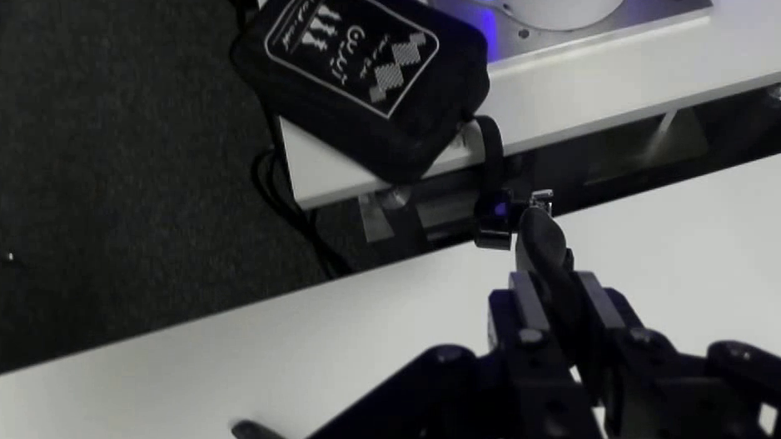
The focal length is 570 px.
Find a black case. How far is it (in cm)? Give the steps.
Position in the image: (363, 66)
Opposite edges: (264, 2), (462, 124)
Size in the image = √((462 - 264)² + (124 - 2)²) = 233 px
Real size ≈ 21.4 cm
Distance from the camera = focal length · real size / size in the image = 570 · 21.4 / 233 = 52.4 cm
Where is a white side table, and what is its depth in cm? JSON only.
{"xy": [753, 33], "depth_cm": 54.7}
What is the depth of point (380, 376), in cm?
48.6
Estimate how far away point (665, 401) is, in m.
0.10
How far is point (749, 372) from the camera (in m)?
0.12
